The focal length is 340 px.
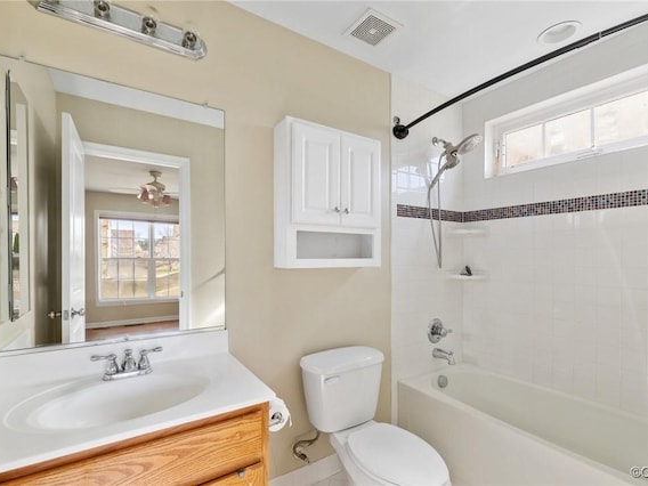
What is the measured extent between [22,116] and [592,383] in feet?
9.71

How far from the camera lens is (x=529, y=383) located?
7.09 feet

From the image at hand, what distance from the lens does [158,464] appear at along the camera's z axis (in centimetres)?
96

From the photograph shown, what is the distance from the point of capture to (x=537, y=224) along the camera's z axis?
2.16 metres

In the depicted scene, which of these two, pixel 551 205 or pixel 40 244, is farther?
pixel 551 205

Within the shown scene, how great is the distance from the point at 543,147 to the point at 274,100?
5.92 feet

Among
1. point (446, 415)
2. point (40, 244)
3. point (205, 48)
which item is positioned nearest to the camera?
point (40, 244)

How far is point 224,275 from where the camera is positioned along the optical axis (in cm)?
163

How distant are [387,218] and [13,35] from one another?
6.10 feet

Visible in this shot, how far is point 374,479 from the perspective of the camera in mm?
1356

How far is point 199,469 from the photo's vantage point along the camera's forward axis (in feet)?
3.35

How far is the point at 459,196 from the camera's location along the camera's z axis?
103 inches

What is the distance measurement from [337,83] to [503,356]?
2098 mm

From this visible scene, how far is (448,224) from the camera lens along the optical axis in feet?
8.34

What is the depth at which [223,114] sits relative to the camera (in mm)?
1637

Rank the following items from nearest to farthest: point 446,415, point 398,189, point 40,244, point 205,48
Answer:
point 40,244
point 205,48
point 446,415
point 398,189

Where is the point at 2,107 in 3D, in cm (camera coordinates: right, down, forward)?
(-109, -46, 121)

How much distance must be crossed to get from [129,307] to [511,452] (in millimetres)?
1814

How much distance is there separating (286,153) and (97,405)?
1240 millimetres

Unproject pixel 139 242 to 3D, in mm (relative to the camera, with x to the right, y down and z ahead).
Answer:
(-766, -3, 1469)

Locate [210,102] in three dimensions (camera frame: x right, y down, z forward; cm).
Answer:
(-52, -65, 162)

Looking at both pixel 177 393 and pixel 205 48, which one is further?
pixel 205 48

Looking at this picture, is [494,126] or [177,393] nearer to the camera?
[177,393]
